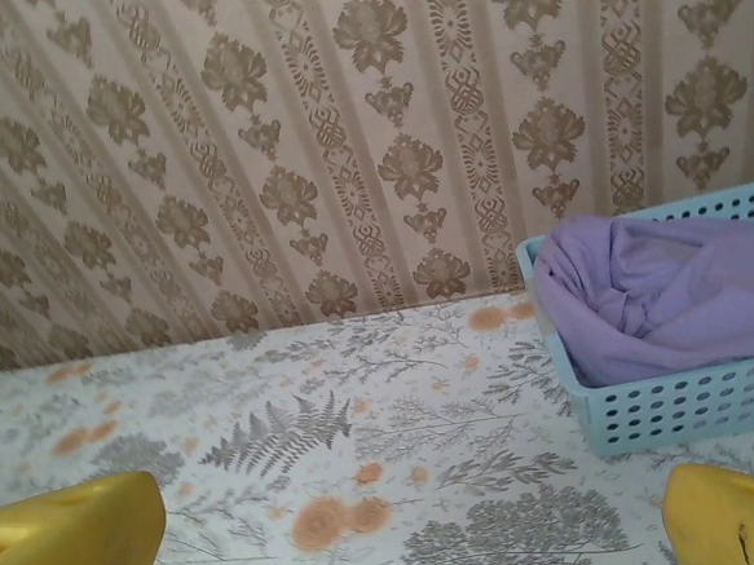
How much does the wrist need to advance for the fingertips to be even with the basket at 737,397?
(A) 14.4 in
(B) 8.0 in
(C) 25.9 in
(B) 8.0 in
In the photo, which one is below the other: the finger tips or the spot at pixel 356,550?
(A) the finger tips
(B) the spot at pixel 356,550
(B) the spot at pixel 356,550
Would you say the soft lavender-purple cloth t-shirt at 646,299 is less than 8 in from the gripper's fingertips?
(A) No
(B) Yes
(A) No
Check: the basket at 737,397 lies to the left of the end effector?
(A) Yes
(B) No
(B) No
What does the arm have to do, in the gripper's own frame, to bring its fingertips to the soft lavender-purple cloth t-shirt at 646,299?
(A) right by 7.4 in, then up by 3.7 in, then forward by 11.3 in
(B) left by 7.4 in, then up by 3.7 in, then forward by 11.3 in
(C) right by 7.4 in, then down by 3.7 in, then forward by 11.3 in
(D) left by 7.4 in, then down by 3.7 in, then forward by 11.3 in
(C) right by 7.4 in, then down by 3.7 in, then forward by 11.3 in
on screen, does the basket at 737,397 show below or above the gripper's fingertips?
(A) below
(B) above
(B) above
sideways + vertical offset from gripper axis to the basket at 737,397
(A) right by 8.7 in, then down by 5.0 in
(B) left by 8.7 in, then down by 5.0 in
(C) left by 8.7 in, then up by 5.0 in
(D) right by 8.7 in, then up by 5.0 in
(A) right by 8.7 in, then down by 5.0 in
